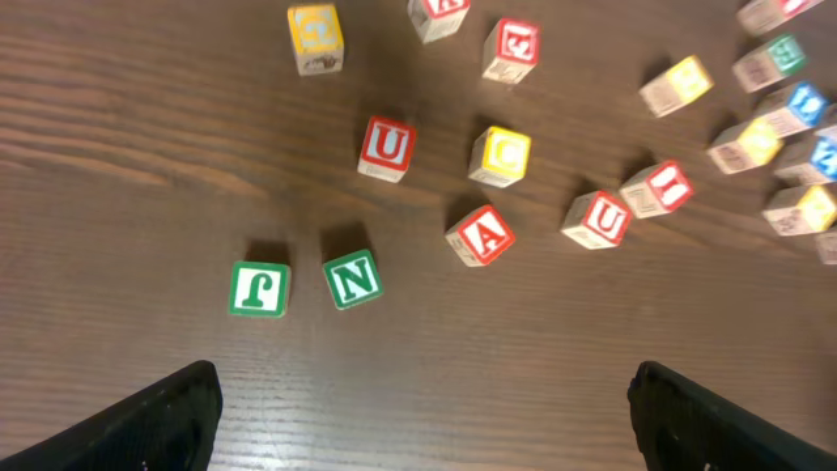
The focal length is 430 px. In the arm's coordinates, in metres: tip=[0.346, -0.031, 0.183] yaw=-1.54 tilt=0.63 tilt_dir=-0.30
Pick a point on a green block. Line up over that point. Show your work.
Green block: pixel (356, 287)
Going straight down, the gripper lands at: (351, 324)
Error right in the picture: about 0.000 m
Error up in the picture: about 0.024 m
Picture right, in the arm's axes = (cos(yaw), sin(yaw)) = (cos(-1.54), sin(-1.54)) = (0.031, -1.000)
Picture up, in the arm's axes = (-sin(yaw), cos(yaw)) = (1.000, 0.031)
Move = error right * picture right + error up * picture up = 0.000 * (0.031, -1.000) + 0.024 * (1.000, 0.031) = (0.024, 0.001) m
Target = tip + move = (0.346, -0.031) + (0.024, 0.001) = (0.370, -0.030) m
Length of the move = sqrt(0.024^2 + 0.001^2) = 0.024 m
Lined up to begin with (within 0.02 m)? 0.024 >= 0.02, so no
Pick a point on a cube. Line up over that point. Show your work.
Cube: pixel (318, 54)
Going straight down, the gripper lands at: (351, 324)
Error right in the picture: about -0.029 m
Error up in the picture: about 0.169 m
Picture right, in the arm's axes = (cos(yaw), sin(yaw)) = (cos(-1.54), sin(-1.54)) = (0.031, -1.000)
Picture up, in the arm's axes = (-sin(yaw), cos(yaw)) = (1.000, 0.031)
Move = error right * picture right + error up * picture up = -0.029 * (0.031, -1.000) + 0.169 * (1.000, 0.031) = (0.168, 0.034) m
Target = tip + move = (0.346, -0.031) + (0.168, 0.034) = (0.514, 0.003) m
Length of the move = sqrt(0.168^2 + 0.034^2) = 0.171 m
Lined up to begin with (within 0.02 m)? 0.171 >= 0.02, so no
